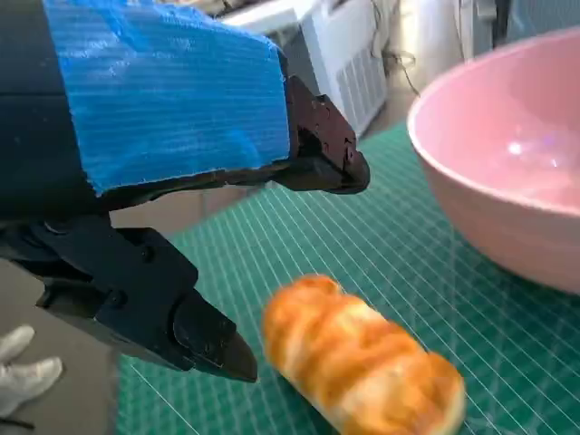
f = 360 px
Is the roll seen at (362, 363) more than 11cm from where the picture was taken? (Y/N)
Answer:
Y
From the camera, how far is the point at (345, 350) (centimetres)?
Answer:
17.2cm from the camera.
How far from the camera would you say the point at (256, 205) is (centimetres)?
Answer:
Roughly 37.5cm from the viewpoint.
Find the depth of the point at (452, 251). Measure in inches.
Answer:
Roughly 9.6in from the viewpoint.
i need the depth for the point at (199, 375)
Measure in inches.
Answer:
Roughly 9.2in from the viewpoint.
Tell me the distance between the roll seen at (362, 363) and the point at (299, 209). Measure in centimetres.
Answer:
The distance is about 19.6cm.
